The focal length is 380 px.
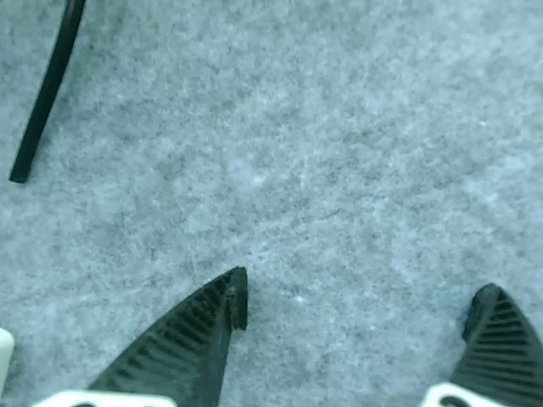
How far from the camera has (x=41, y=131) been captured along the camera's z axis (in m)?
0.133

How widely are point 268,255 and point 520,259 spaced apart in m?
0.074

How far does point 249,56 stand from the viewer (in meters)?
0.125

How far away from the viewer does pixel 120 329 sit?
0.129m

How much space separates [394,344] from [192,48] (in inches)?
4.51

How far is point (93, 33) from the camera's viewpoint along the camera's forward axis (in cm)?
13.5

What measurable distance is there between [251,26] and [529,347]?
117 millimetres

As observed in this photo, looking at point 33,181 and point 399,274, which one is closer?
point 399,274

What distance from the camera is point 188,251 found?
0.126 meters

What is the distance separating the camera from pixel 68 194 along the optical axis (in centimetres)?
13.4

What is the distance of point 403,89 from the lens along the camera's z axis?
11.7 centimetres

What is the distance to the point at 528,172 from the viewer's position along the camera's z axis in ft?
0.364

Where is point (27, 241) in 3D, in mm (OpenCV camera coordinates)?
(-90, 13, 136)

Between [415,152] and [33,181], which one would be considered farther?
[33,181]

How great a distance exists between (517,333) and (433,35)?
8.6 cm

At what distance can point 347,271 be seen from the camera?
118 millimetres

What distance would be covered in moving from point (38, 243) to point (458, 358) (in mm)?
143

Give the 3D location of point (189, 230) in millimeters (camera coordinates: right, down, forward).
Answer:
(-30, 9, 127)

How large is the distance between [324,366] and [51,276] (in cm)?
9.8

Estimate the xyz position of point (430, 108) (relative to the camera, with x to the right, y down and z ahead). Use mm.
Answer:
(45, -29, 116)
